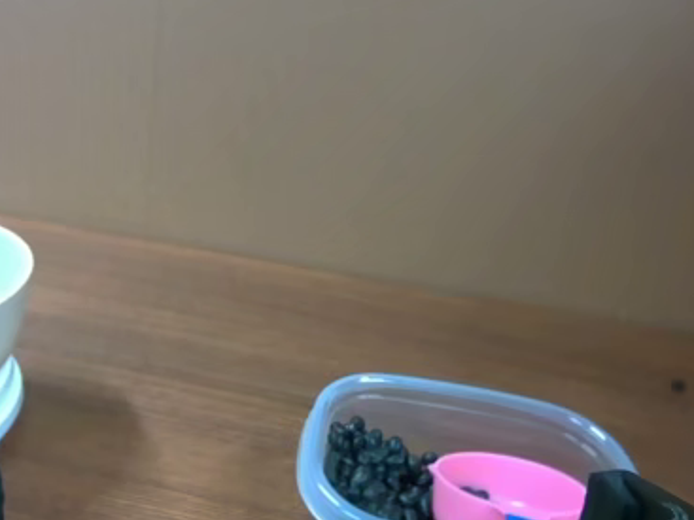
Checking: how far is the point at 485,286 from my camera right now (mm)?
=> 644 mm
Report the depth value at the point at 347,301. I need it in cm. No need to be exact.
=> 58 cm
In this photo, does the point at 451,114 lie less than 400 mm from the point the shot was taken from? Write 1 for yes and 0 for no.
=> 0
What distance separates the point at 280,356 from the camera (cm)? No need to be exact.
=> 48 cm
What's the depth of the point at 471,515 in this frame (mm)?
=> 275 mm
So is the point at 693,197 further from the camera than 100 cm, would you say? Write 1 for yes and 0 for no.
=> 0
